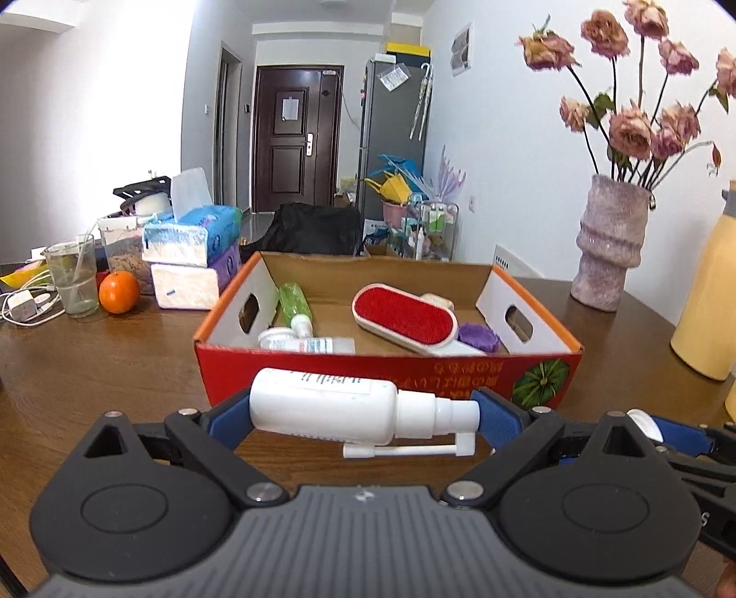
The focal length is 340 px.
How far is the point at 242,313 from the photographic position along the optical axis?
334mm

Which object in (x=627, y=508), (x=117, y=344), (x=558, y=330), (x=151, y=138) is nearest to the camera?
(x=627, y=508)

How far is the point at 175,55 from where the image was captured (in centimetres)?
178.8

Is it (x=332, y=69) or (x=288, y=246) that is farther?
(x=332, y=69)

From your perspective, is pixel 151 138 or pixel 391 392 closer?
pixel 391 392

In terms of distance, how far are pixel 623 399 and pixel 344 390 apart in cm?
36.0

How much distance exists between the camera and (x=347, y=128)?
4153 millimetres

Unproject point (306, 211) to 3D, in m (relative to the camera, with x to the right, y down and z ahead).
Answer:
(-0.311, -0.491, 1.714)

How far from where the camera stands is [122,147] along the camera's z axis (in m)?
2.037

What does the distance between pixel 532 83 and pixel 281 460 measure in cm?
155.0

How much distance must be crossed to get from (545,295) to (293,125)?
174.74 inches

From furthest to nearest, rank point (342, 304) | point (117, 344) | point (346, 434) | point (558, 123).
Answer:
point (558, 123) > point (342, 304) > point (117, 344) > point (346, 434)

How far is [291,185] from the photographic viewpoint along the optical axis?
4.431 m

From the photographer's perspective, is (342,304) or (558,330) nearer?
(558,330)

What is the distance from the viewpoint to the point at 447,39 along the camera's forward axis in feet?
6.540

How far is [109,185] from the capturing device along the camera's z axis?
7.055ft

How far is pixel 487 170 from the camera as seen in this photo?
5.310 ft

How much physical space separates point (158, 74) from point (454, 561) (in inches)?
119.18

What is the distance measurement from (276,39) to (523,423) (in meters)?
5.041

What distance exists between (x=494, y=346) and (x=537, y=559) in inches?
13.62

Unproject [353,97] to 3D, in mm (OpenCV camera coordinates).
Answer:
(-165, -2765, 3939)

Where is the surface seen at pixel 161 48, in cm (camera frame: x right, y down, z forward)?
(-158.6, -200.1, 172.9)

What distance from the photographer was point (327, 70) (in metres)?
3.749
